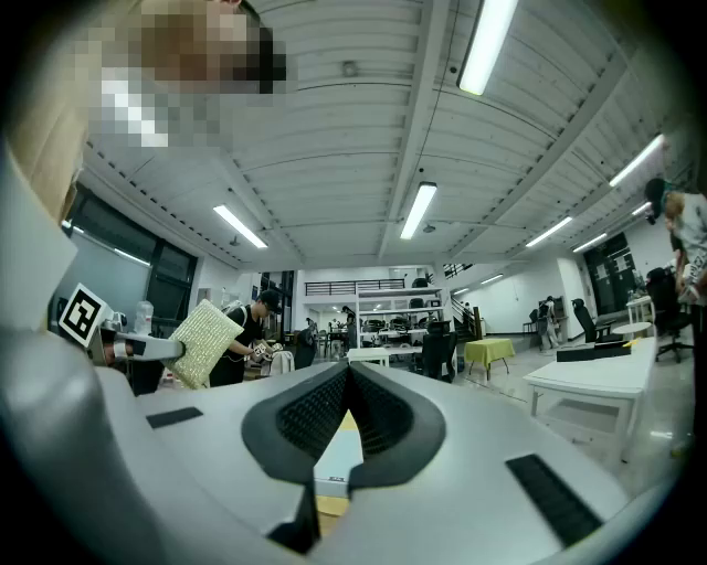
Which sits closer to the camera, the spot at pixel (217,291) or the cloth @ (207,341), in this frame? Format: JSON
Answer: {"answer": "cloth @ (207,341)"}
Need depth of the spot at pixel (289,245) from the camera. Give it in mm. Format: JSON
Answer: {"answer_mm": 3494}
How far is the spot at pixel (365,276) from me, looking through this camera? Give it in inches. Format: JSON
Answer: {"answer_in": 231.7}
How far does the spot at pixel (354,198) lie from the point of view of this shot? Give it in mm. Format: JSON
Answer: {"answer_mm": 2367}
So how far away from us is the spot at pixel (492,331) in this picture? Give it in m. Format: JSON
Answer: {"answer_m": 5.041}
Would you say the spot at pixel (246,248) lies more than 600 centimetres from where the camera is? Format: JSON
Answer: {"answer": false}
